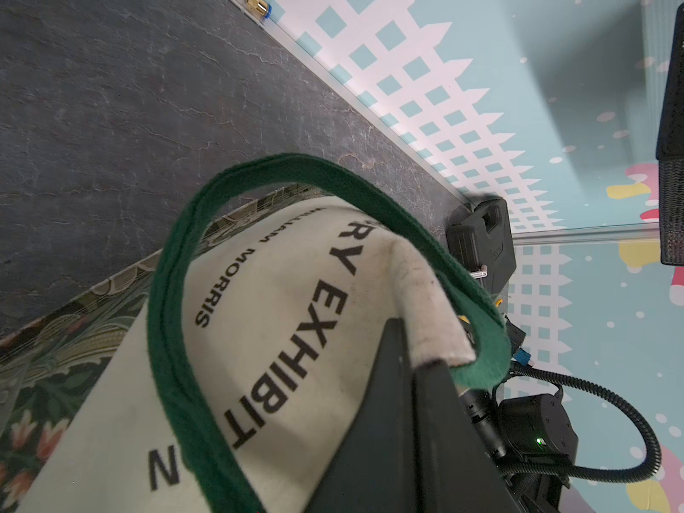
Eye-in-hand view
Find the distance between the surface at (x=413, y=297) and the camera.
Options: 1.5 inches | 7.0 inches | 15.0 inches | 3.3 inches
3.3 inches
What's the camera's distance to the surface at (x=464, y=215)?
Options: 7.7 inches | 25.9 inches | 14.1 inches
25.9 inches
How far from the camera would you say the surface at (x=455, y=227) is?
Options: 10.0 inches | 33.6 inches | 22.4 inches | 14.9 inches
22.4 inches
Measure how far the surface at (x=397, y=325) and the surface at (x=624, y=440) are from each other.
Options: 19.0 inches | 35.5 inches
35.5 inches
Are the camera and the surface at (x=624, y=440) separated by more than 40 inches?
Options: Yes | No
No
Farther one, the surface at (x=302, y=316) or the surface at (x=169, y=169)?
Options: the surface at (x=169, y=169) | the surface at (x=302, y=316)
the surface at (x=169, y=169)
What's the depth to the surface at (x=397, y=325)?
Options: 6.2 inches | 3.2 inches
3.2 inches
